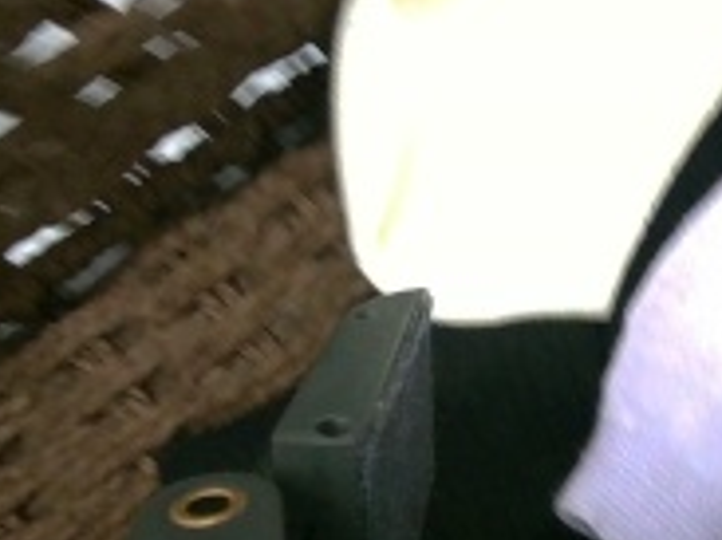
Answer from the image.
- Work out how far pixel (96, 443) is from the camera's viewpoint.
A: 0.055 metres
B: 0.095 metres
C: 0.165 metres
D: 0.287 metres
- C
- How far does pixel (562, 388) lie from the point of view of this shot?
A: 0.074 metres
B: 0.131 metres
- B
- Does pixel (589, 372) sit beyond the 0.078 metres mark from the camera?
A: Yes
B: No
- A
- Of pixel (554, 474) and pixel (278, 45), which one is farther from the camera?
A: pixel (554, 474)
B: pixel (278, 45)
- B
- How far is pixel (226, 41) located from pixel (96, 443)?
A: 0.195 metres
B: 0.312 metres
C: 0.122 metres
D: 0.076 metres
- D
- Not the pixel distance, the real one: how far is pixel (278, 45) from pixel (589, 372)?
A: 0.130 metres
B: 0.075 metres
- B
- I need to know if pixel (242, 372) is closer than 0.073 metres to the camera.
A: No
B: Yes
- A
